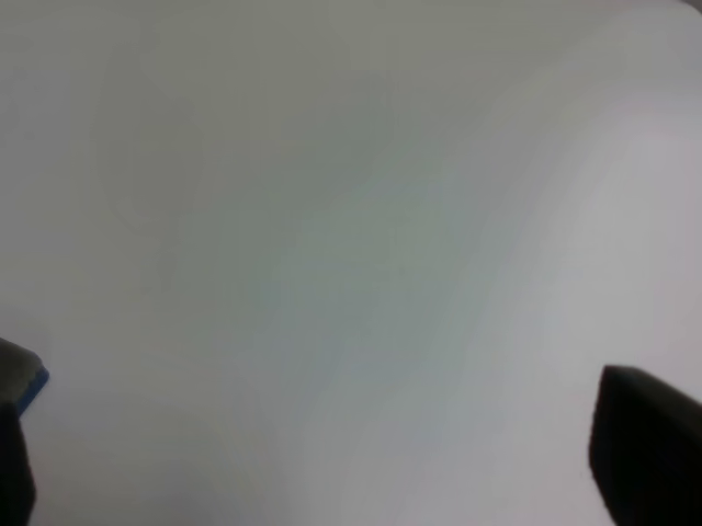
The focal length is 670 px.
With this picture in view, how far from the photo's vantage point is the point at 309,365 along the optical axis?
0.409 meters

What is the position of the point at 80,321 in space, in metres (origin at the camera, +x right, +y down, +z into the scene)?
(-0.174, 0.028, 0.425)

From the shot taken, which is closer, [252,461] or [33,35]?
[252,461]

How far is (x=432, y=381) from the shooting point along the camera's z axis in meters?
0.403

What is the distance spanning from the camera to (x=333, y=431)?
38.6 cm

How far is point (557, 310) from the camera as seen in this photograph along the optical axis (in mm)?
432

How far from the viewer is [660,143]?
0.516m

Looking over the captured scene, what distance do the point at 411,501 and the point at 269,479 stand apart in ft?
0.258

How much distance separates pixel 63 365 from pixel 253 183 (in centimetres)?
17.8

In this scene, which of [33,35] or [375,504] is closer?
[375,504]

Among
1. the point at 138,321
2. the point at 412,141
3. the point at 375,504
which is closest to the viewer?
the point at 375,504

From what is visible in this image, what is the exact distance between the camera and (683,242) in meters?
0.466

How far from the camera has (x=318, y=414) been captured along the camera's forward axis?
391mm

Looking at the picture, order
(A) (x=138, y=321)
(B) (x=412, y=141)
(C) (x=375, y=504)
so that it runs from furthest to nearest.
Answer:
1. (B) (x=412, y=141)
2. (A) (x=138, y=321)
3. (C) (x=375, y=504)

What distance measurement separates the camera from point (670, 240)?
0.465m

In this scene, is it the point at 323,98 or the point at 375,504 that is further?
the point at 323,98

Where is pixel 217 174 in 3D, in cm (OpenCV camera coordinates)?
(-10.2, -7.5, 49.3)

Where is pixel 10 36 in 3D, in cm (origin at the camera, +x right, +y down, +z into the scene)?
(-29.4, -20.4, 57.4)

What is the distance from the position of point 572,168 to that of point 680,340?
0.486 feet

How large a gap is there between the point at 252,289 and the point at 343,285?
59 mm

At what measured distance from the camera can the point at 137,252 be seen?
1.492 ft

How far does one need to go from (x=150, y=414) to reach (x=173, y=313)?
0.221 ft

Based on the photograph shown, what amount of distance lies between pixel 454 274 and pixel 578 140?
161 millimetres
